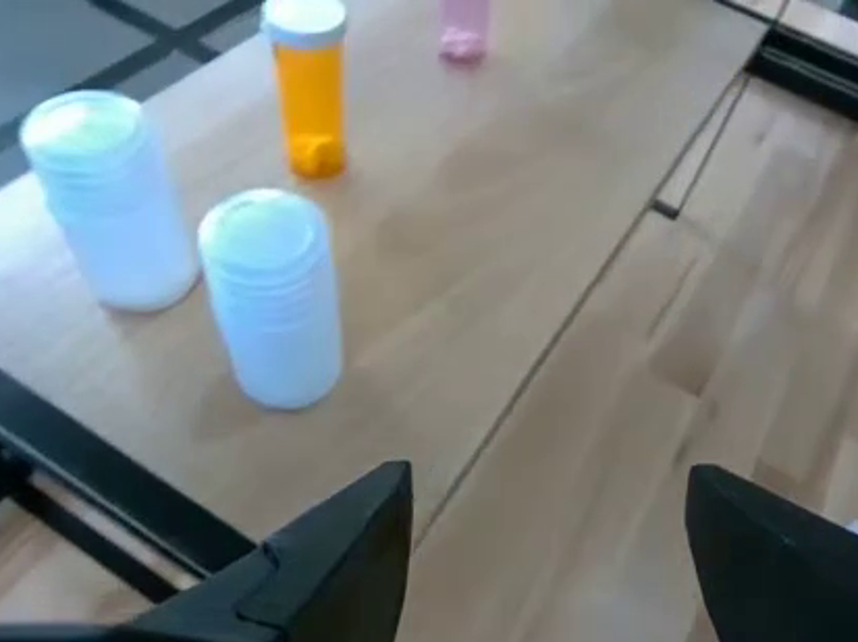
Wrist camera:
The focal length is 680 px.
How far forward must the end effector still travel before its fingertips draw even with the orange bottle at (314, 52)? About 146mm, forward only.
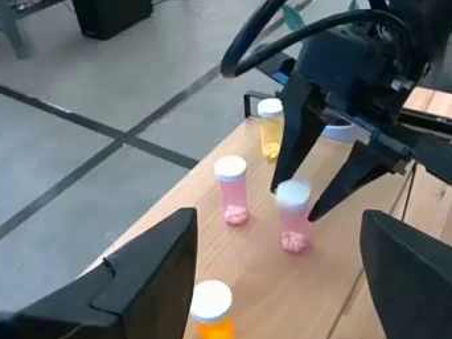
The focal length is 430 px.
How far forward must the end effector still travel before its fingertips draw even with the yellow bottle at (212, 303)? About 113mm, forward only.
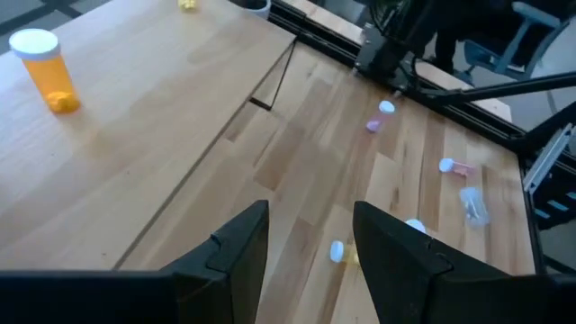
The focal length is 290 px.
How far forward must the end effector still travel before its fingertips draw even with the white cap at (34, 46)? About 112mm, forward only.
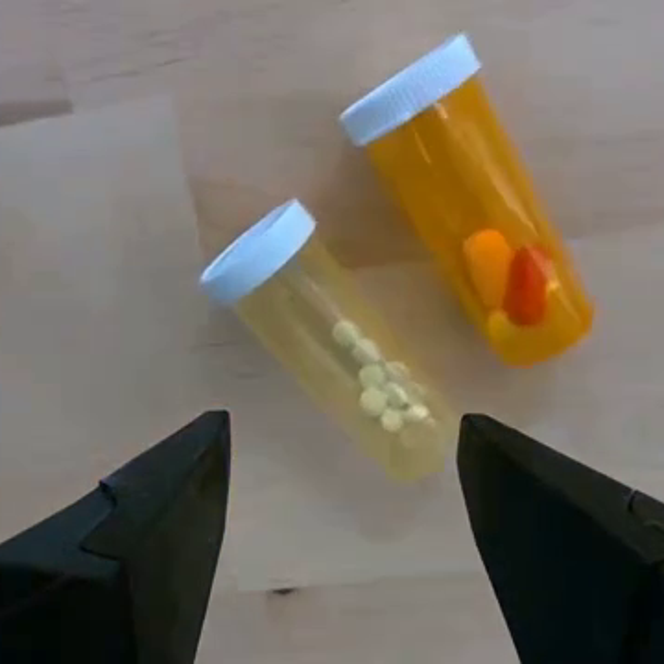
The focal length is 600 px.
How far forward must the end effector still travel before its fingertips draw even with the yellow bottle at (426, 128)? About 31mm, forward only.
